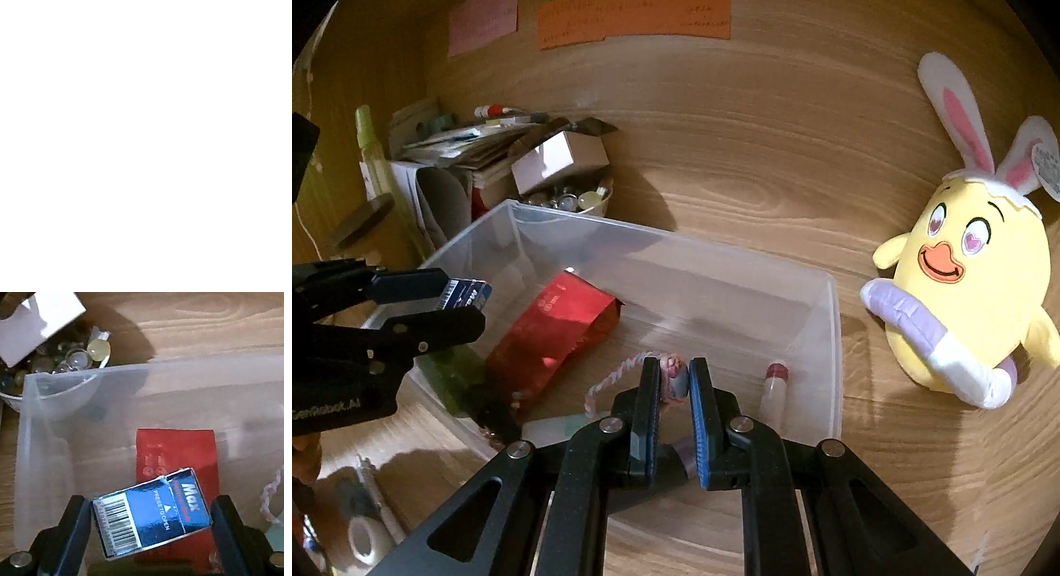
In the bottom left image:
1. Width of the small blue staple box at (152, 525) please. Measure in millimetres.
about 28 mm
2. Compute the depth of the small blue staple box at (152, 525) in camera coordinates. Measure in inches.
about 4.6 in
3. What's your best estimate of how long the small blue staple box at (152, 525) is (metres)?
about 0.046 m
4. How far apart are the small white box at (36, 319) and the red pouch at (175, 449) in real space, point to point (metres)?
about 0.135 m
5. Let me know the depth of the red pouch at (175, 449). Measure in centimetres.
about 19.8 cm
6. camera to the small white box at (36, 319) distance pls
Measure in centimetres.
about 19.0 cm
